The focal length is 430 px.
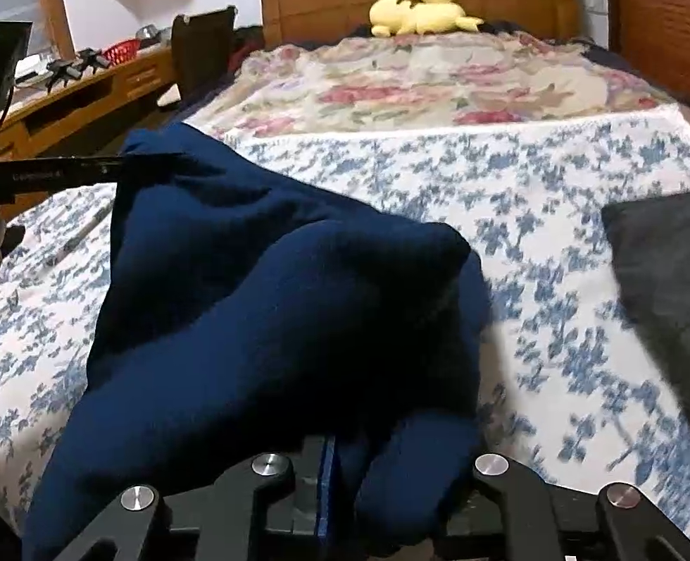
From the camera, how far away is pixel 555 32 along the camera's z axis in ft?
4.820

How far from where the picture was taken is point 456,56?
51.16 inches

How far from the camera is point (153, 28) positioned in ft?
6.505

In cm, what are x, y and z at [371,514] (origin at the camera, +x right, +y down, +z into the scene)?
(0.5, 4.7, 7.9)

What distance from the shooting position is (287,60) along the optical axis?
1.574 m

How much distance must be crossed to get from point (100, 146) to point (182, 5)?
3.294ft

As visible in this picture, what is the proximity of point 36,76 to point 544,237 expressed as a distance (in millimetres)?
2067

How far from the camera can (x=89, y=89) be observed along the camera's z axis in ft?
4.733

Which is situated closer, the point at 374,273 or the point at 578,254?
the point at 374,273

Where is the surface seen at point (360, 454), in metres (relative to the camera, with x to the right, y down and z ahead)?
(0.003, 0.040, 0.094)

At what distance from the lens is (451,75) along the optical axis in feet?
3.665

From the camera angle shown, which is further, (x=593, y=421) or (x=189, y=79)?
(x=189, y=79)

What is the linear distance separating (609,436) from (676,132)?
0.516m

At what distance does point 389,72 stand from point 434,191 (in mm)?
951

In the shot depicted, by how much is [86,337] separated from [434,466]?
41.1 cm

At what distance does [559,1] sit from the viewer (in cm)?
140.5

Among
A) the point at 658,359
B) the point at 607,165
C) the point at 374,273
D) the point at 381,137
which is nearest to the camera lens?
the point at 374,273

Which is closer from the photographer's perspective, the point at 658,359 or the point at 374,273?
the point at 374,273

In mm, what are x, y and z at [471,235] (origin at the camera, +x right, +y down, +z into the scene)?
(125, -45, 419)

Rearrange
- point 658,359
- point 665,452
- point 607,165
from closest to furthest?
point 665,452
point 658,359
point 607,165

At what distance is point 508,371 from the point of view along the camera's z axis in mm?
265

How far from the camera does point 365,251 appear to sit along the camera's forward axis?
3.98 inches

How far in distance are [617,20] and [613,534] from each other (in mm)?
1753
